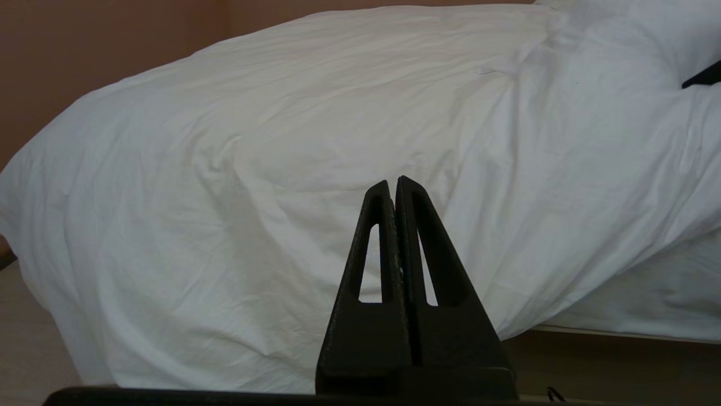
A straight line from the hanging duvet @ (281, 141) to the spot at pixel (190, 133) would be 13.9 centimetres long.
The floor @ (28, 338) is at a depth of 94.3 centimetres.
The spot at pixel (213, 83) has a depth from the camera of 64.9 centimetres.
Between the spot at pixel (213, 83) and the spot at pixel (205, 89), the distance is 3.2 centimetres.
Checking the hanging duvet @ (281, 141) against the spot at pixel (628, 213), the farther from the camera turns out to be the hanging duvet @ (281, 141).
